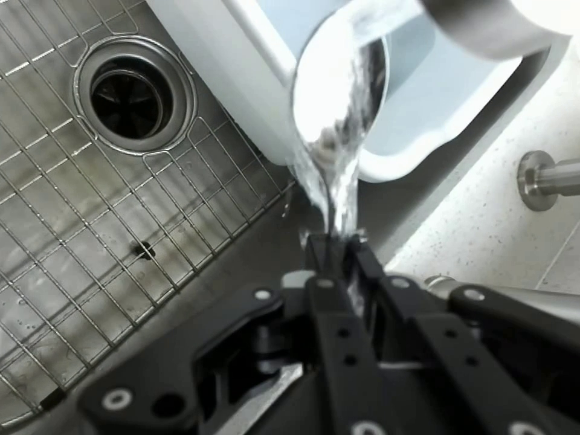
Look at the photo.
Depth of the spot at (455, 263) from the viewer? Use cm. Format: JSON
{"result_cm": 34.7}
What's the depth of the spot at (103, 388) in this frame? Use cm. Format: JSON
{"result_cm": 8.4}
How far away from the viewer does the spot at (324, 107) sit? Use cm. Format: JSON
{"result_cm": 15.5}
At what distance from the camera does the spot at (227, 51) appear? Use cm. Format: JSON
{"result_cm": 38.0}
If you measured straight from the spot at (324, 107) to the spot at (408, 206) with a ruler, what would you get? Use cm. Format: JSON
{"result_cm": 22.1}
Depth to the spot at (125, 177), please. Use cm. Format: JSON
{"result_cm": 43.3}
